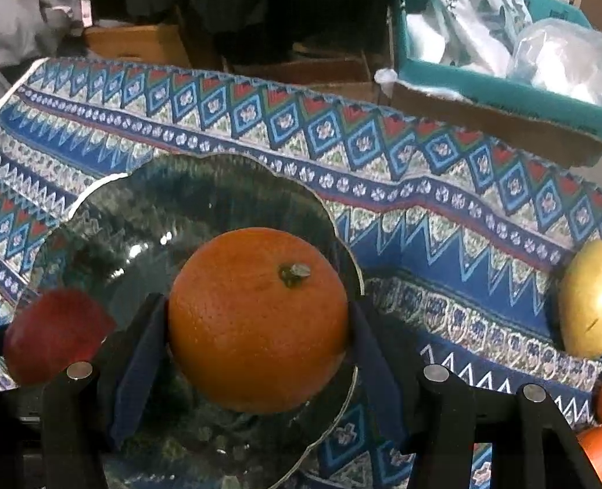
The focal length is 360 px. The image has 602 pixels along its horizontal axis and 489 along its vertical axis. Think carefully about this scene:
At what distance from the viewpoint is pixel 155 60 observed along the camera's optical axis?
28.55 inches

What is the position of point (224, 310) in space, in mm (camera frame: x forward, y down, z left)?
(97, 19, 21)

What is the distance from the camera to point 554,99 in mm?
323

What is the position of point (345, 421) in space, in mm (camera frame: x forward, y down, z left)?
(183, 99, -27)

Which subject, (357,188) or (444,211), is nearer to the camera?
(444,211)

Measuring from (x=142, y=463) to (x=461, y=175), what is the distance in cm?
29.7

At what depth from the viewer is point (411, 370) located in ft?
0.264

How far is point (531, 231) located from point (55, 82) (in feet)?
1.822

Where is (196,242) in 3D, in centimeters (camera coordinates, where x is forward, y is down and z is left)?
(25.8, -0.1, 7.7)

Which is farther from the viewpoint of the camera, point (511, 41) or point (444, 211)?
point (511, 41)

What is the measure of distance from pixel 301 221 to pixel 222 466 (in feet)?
0.544

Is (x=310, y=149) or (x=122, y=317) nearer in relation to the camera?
(x=122, y=317)

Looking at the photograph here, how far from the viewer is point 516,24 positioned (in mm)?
345

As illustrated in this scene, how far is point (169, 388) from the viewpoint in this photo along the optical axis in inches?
8.74

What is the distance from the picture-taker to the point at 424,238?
22.4 centimetres

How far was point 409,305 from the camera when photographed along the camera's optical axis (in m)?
0.208

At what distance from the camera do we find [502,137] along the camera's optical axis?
0.405 m

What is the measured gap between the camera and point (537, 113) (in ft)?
1.149

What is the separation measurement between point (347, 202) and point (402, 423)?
0.696 feet

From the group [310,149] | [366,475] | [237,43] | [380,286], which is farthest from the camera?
[237,43]

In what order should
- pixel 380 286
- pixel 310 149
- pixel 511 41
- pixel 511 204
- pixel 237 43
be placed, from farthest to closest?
pixel 237 43 → pixel 511 41 → pixel 310 149 → pixel 511 204 → pixel 380 286

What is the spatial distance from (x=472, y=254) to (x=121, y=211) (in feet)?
0.886

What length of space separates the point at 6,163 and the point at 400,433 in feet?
1.543
